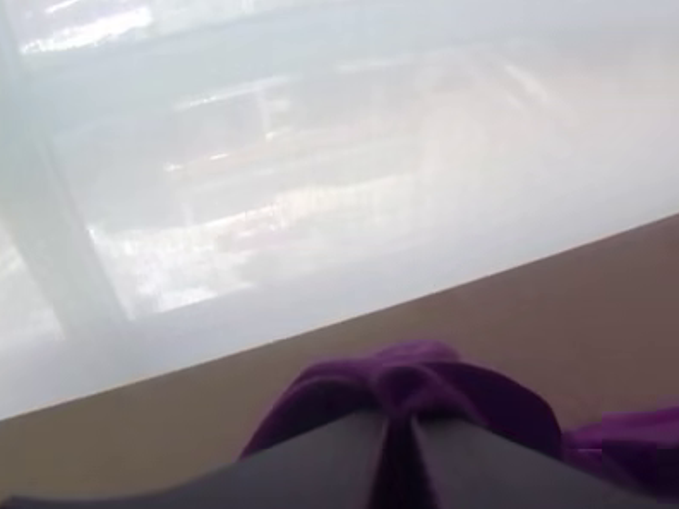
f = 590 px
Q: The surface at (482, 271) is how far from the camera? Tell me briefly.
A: I'd estimate 95.6 cm.
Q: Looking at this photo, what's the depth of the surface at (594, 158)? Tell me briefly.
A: It's about 86.1 cm away.
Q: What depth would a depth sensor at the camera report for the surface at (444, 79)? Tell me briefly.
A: 70.6 cm or so.
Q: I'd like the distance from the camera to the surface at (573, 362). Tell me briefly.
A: I'd estimate 51.9 cm.
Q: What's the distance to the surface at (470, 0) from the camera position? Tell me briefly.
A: It's 64.0 cm away.
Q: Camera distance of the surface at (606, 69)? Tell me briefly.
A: About 74.9 cm from the camera.
